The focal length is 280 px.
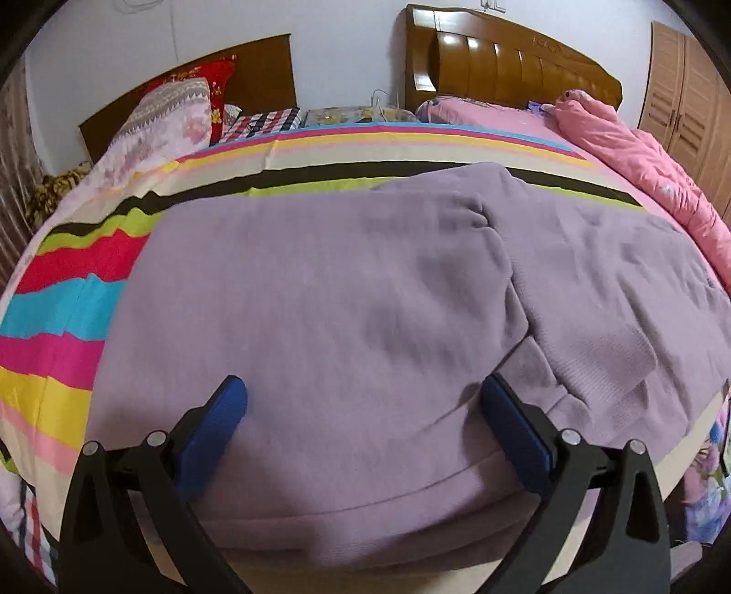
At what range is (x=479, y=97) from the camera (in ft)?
3.845

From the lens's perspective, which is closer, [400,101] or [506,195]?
[506,195]

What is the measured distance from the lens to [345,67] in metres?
1.136

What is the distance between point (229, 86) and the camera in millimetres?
1050

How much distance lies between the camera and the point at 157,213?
24.4cm

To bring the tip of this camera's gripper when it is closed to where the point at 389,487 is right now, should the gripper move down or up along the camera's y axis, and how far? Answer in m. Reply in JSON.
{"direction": "down", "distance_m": 0.031}

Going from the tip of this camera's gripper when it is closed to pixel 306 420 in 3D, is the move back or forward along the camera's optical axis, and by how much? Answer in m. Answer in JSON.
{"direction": "back", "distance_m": 0.029}

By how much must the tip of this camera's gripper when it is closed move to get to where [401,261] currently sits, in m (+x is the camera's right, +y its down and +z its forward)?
(0.020, -0.056, 0.019)

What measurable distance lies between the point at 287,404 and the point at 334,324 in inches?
1.62

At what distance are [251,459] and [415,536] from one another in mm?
67

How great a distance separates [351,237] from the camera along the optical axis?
6.26 inches

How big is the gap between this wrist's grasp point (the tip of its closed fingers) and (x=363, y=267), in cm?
5.4

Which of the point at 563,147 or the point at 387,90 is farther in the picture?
the point at 387,90

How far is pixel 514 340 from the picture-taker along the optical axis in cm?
12.2

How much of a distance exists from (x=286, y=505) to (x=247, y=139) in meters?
0.491

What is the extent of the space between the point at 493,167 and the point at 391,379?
0.757 feet

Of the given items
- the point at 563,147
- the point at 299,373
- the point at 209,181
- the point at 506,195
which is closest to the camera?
the point at 299,373

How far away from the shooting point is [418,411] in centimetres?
10.4

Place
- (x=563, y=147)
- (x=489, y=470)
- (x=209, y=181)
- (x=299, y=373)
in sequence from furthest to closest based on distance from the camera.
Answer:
(x=563, y=147) > (x=209, y=181) > (x=299, y=373) > (x=489, y=470)

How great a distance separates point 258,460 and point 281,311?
69 millimetres

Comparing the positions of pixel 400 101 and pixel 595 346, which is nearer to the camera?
pixel 595 346

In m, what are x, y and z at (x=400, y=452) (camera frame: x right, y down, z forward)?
(0.013, 0.056, 0.094)

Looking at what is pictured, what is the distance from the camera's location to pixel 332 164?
0.284m

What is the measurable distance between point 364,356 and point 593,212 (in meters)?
0.297

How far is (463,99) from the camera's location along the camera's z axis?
3.568 feet

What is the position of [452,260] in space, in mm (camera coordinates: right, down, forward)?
(48, -22, 148)

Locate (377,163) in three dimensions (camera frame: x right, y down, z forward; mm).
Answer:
(14, -151, 286)
